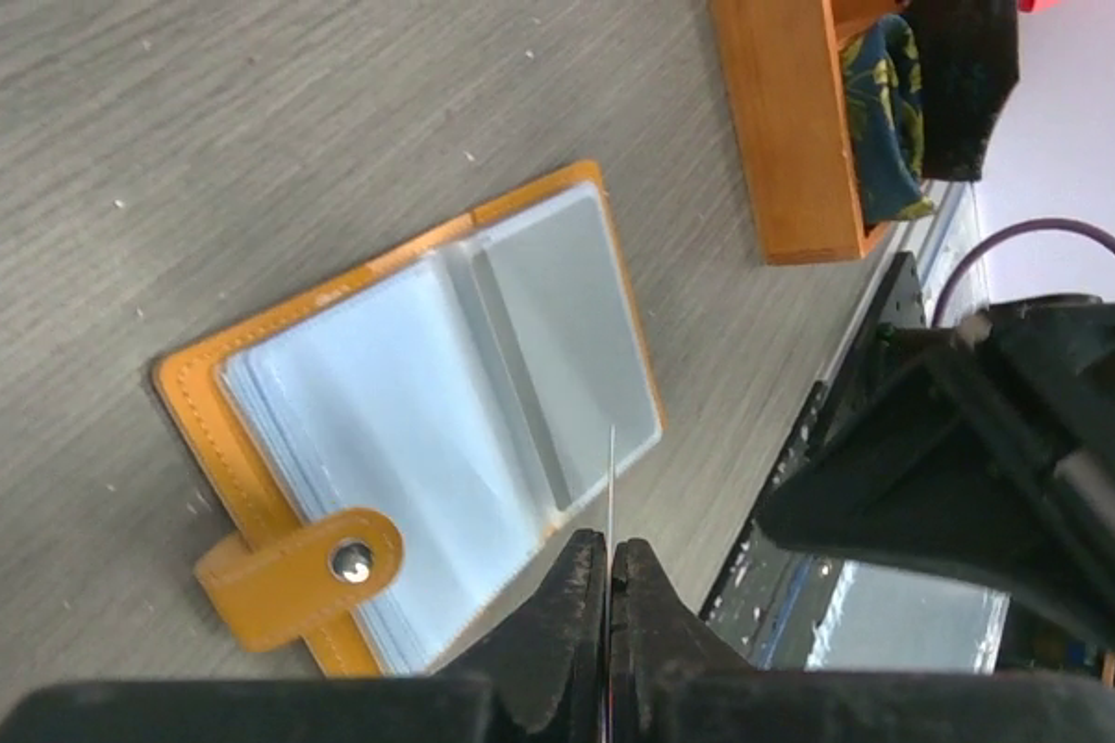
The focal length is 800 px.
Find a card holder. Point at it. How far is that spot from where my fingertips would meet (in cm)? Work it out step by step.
Where the fingertips would meet: at (602, 546), depth ≈ 14.9 cm
Card holder: at (417, 399), depth ≈ 21.0 cm
Ahead = object depth - fingertip depth = 21.0 - 14.9 = 6.1 cm
Right of the fingertips ≈ -4.9 cm
Down from the fingertips ≈ -3.1 cm
Total distance = √(ahead² + right² + down²) = √(6.1² + (-4.9)² + (-3.1)²) = 8.4 cm
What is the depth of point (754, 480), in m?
0.39
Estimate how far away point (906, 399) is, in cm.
24.1
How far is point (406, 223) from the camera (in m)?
0.21
